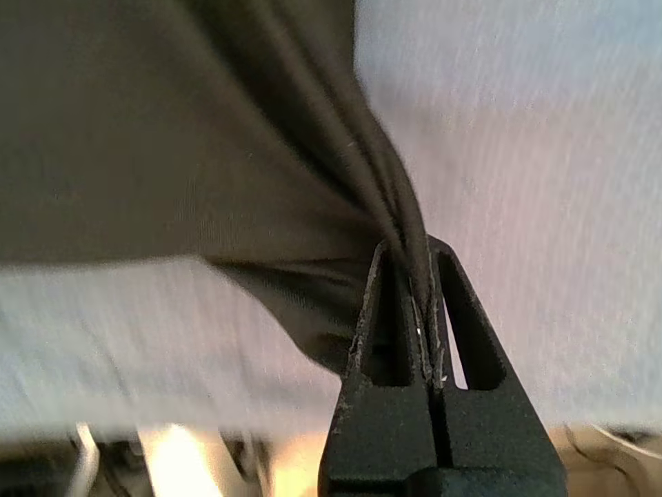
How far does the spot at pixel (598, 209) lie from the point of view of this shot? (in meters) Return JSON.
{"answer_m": 0.156}
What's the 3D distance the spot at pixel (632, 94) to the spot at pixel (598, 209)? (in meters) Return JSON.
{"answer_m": 0.041}
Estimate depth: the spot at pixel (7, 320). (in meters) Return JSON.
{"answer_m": 0.170}
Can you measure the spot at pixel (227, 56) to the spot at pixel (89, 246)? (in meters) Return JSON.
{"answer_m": 0.070}
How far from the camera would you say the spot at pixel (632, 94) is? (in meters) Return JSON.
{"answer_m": 0.140}
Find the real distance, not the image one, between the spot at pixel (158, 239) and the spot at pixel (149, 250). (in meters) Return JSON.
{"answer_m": 0.006}
